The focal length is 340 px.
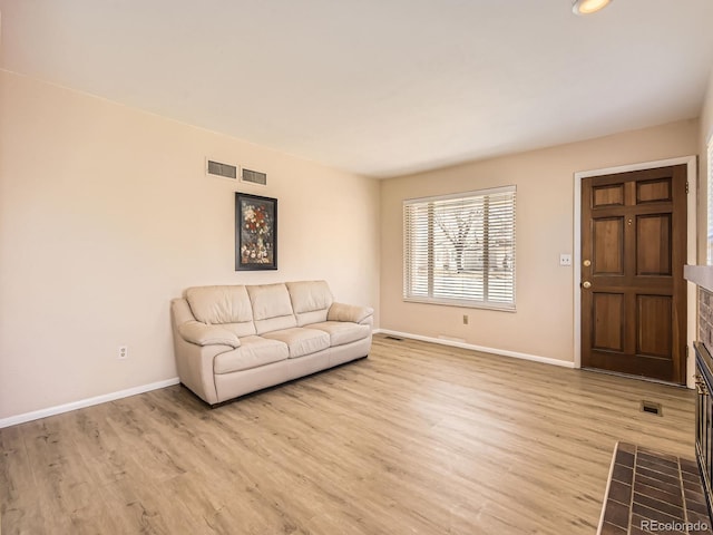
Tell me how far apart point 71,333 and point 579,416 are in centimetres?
413

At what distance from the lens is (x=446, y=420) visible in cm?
264

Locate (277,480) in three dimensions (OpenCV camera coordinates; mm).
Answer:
(-441, 1198, 1932)

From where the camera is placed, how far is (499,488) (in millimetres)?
1851

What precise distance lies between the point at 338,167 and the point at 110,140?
9.19 ft

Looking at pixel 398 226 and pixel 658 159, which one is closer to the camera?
pixel 658 159

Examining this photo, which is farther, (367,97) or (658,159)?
(658,159)

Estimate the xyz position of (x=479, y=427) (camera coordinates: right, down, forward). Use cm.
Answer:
(91, 118, 254)

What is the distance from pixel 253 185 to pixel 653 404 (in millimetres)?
4461

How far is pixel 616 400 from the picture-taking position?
3002 mm

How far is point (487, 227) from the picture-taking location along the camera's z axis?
4.58 metres

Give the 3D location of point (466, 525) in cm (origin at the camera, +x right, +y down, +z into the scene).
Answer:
(51, 119, 159)

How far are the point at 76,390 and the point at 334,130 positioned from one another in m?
3.30

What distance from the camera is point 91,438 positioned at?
237 cm

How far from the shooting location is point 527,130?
3555 millimetres

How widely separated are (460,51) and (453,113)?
3.08ft

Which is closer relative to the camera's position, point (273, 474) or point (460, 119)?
point (273, 474)

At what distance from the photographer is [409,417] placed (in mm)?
2705

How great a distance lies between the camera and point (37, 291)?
266 cm

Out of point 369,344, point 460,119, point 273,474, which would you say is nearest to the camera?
point 273,474

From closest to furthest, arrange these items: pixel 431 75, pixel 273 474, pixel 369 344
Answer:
pixel 273 474 → pixel 431 75 → pixel 369 344

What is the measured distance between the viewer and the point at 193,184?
3.55 metres

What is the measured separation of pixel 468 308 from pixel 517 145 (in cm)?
215
